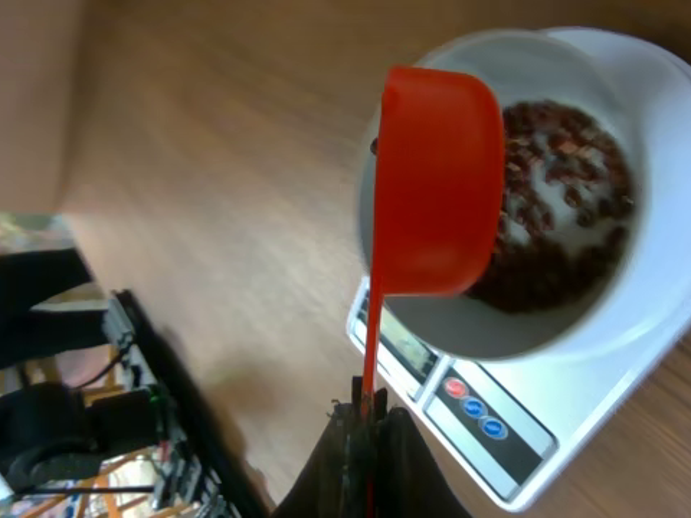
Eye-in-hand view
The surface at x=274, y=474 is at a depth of 42 cm.
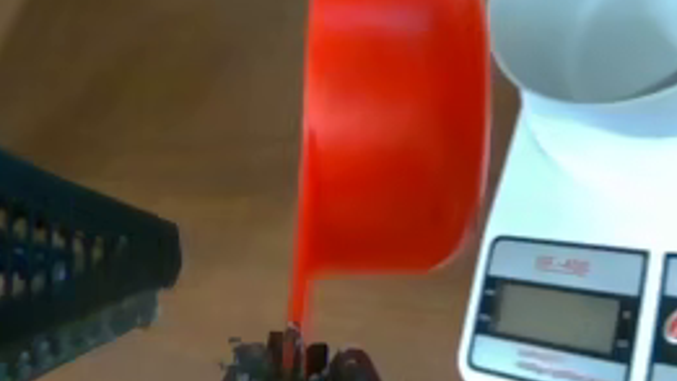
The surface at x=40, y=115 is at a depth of 78 cm.
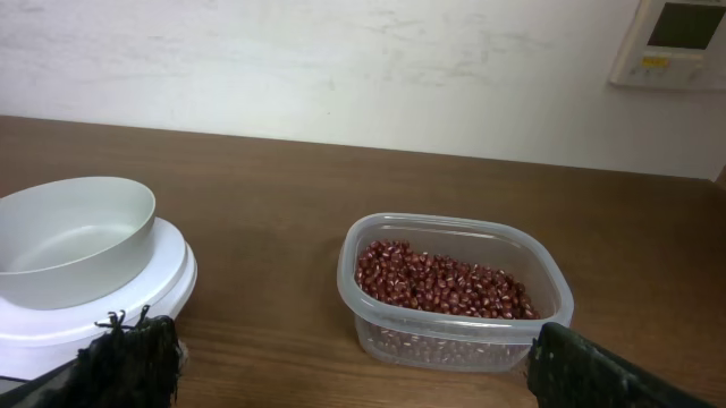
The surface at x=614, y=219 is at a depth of 49 cm.
